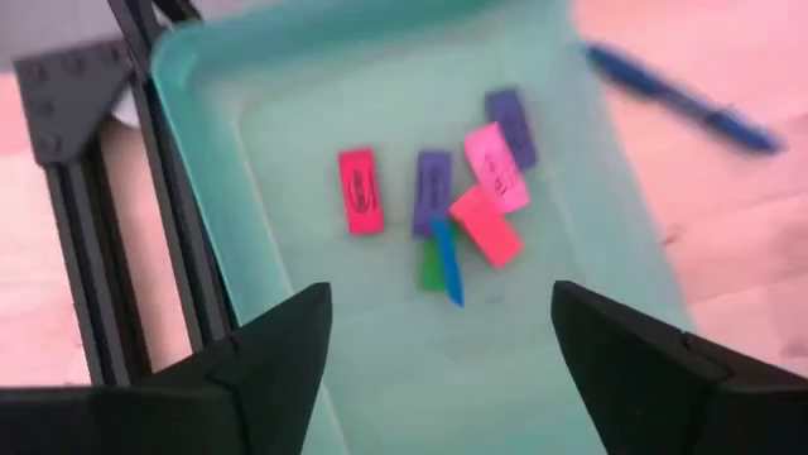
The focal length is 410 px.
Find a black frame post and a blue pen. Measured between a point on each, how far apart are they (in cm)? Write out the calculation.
Black frame post: pixel (164, 216), depth: about 22.4 cm
Blue pen: pixel (682, 97), depth: about 25.0 cm
Gap across the image: about 31.2 cm
Depth gap = 25.0 - 22.4 = 2.6 cm
Straight-line distance = sqrt(gap across the image^2 + depth gap^2) = sqrt(31.2^2 + 2.6^2) = 31.3 cm
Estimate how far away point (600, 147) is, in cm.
24.8
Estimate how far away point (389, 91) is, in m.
0.246
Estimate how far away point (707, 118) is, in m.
0.248
